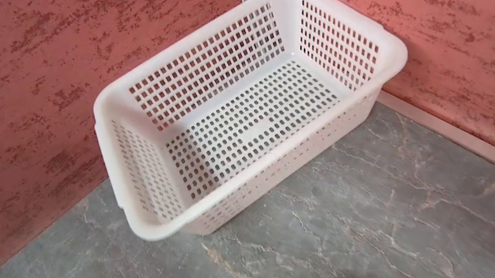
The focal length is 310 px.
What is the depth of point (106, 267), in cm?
39.7
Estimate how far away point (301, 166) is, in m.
0.402
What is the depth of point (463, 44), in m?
0.329
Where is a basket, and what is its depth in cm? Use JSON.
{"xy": [151, 233], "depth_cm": 28.4}
